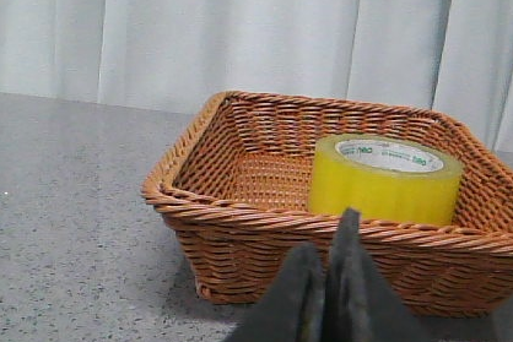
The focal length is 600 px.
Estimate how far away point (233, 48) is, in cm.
77.0
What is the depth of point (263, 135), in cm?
61.1
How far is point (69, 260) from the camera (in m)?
0.37
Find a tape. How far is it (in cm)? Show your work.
Pixel: (397, 180)
Endpoints: (313, 170), (458, 187)
Span in the image = √((458 - 313)² + (187 - 170)²) = 146 px
Real span ≈ 10.4 cm
Distance from the camera = focal length × real span / span in the image = 600 × 10.4 / 146 = 42.7 cm
